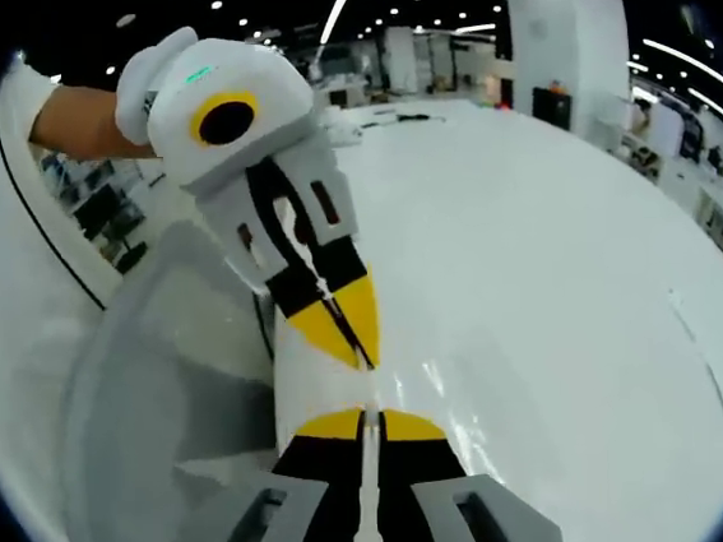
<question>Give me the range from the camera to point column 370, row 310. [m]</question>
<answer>0.144 meters</answer>
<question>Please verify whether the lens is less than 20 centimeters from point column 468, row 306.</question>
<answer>no</answer>
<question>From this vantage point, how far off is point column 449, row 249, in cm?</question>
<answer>36.2 centimeters</answer>
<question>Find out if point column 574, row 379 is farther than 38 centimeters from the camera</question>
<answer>no</answer>
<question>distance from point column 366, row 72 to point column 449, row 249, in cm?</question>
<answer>539.7 centimeters</answer>
